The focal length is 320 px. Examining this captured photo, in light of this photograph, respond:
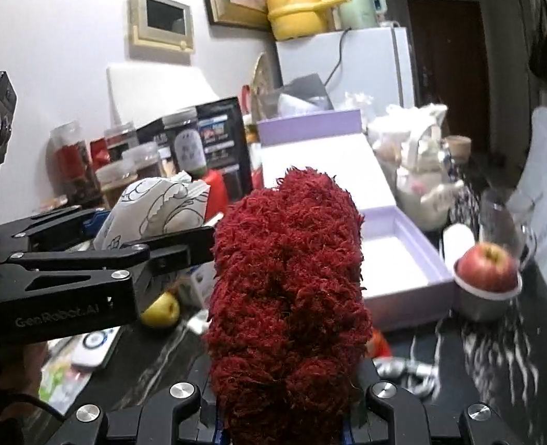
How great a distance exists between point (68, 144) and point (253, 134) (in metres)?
0.505

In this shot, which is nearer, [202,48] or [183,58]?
[183,58]

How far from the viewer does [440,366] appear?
0.282m

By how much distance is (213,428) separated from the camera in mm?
66

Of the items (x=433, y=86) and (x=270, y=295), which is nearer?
(x=270, y=295)

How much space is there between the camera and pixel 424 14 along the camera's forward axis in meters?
2.866

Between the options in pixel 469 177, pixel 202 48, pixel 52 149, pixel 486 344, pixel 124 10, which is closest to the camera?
pixel 486 344

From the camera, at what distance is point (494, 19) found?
2369 millimetres

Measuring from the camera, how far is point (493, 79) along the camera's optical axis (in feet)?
9.241

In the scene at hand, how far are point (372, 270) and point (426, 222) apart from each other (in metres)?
0.148

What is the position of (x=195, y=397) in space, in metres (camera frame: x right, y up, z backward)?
(-0.021, -0.046, -0.074)

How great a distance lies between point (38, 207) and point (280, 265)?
1.757 ft

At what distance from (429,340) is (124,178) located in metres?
0.441

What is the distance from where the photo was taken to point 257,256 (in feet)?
0.282

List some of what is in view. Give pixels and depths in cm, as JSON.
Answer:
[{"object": "apple", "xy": [489, 266], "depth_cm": 29.2}, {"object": "dark marbled bench", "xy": [487, 372], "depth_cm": 25.4}, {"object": "small metal bowl", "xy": [487, 304], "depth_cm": 29.1}]

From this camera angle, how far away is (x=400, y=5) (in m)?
2.928

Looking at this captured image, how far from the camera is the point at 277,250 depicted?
0.282 ft

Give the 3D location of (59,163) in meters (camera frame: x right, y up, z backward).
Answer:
(-0.368, 0.107, -0.458)
